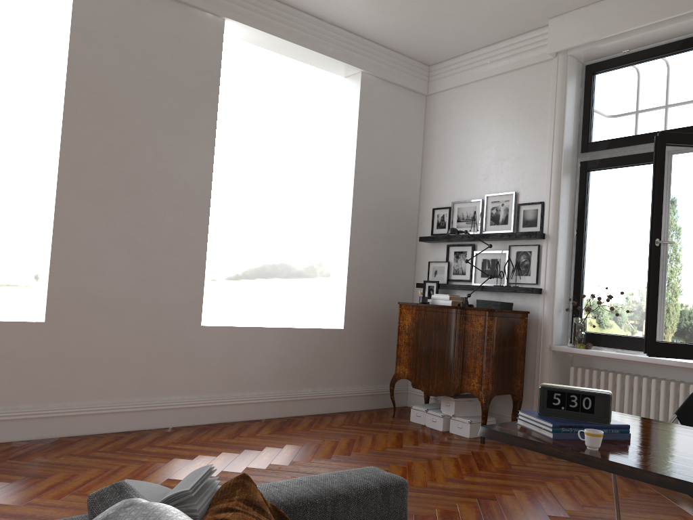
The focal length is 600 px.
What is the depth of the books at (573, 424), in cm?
243.0
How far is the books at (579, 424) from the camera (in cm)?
243.0
